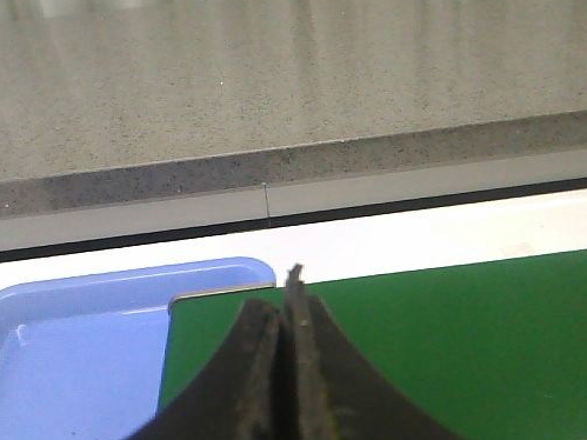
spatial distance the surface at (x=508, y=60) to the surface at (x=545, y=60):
3.9 cm.
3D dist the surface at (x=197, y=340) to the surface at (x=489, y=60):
49.7 cm.
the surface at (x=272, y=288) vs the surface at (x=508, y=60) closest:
The surface at (x=272, y=288).
